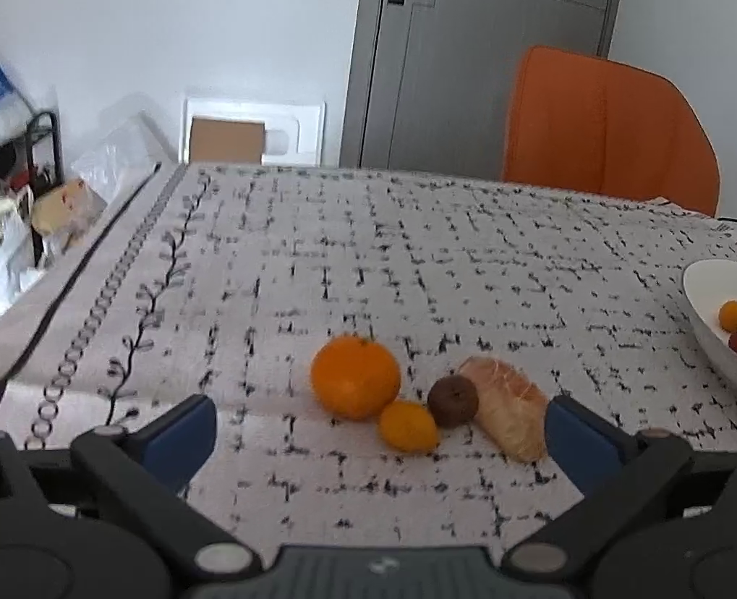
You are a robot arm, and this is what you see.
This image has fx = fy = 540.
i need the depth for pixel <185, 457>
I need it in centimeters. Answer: 11.8cm
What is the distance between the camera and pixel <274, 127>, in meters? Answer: 1.684m
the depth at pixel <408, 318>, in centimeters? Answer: 33.1cm
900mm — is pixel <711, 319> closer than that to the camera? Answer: yes
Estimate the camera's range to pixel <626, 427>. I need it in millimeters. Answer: 268mm
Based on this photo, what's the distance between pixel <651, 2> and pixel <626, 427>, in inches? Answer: 65.8in
